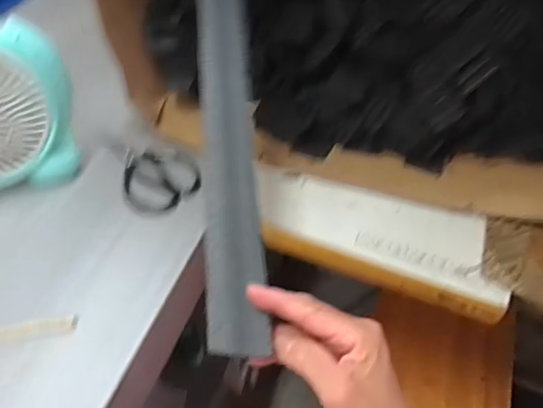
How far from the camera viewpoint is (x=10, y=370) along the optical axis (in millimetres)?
496

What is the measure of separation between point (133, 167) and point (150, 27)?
193mm

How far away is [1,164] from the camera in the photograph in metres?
0.609

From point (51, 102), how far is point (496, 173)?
57.7 cm

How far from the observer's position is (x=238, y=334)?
36.9 cm

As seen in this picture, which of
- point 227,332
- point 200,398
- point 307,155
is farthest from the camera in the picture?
point 200,398

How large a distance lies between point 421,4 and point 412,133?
158mm

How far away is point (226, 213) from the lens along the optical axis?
412 mm

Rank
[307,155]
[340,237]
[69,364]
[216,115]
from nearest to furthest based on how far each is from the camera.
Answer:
[216,115]
[69,364]
[340,237]
[307,155]

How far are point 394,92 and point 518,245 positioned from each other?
231 mm

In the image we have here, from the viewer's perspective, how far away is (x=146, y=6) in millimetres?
637

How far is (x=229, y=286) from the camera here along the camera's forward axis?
384 millimetres

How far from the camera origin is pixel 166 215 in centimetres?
62.9

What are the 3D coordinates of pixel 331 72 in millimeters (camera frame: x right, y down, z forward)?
(77, -170, 640)

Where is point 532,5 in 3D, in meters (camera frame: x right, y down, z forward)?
(0.269, -0.207, 0.525)

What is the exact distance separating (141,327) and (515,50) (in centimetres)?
50.5

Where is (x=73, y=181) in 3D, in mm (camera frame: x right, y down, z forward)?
(-274, -31, 665)

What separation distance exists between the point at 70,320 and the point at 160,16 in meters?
0.411

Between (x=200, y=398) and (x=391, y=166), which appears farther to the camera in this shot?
(x=200, y=398)

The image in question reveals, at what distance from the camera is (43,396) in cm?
48.5

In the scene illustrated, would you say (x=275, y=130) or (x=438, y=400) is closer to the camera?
(x=275, y=130)

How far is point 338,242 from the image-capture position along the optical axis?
2.026 feet

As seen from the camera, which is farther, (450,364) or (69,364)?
(450,364)
